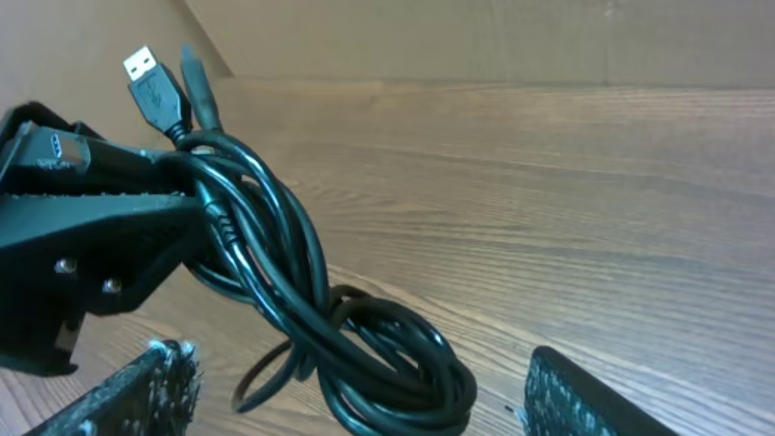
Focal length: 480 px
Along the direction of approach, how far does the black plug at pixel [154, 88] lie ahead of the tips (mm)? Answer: Estimated 120mm.
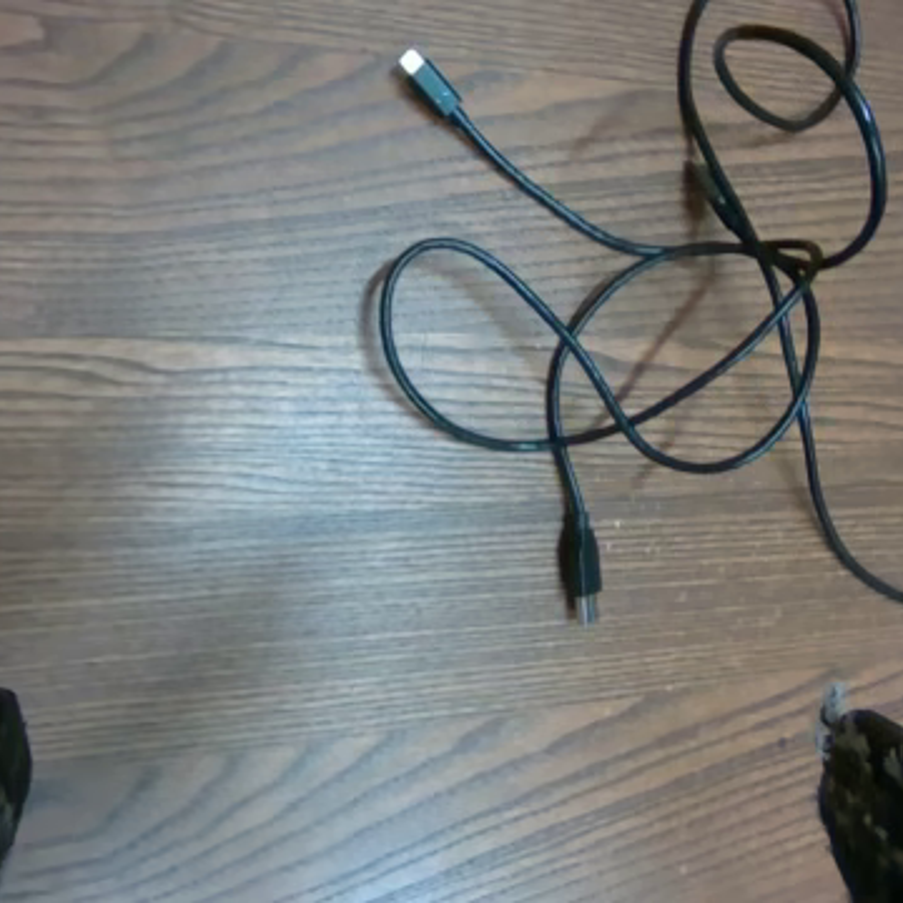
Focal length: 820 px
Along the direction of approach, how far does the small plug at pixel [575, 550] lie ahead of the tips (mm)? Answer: Estimated 233mm.
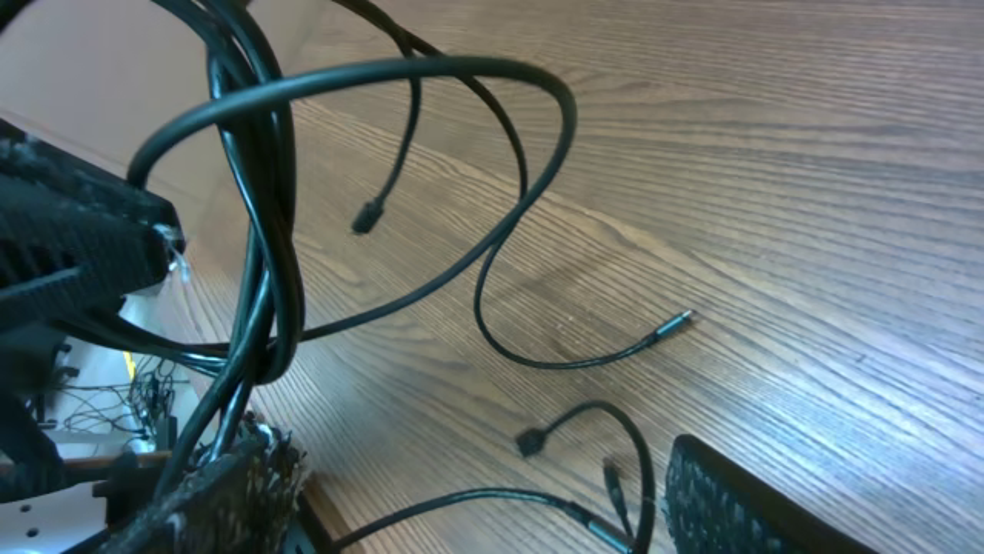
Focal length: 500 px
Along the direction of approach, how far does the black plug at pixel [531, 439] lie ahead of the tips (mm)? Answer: Estimated 215mm.
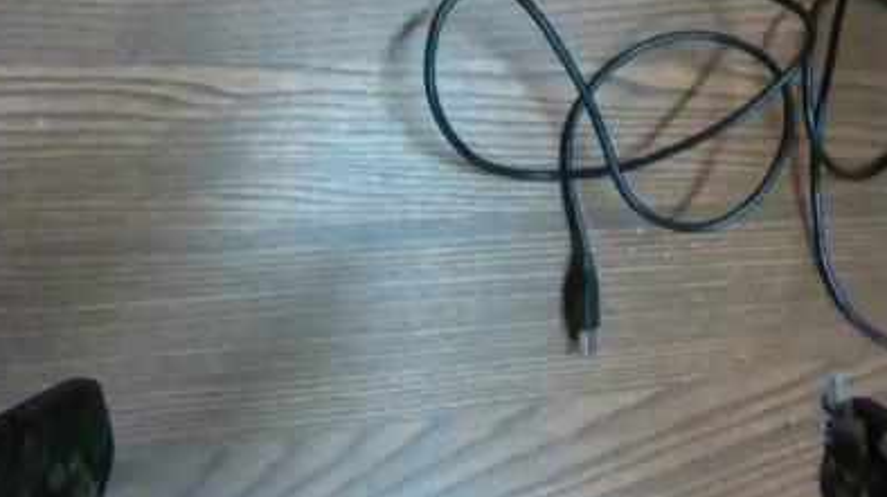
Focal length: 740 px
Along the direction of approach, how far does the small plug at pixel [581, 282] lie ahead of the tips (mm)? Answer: Estimated 223mm.
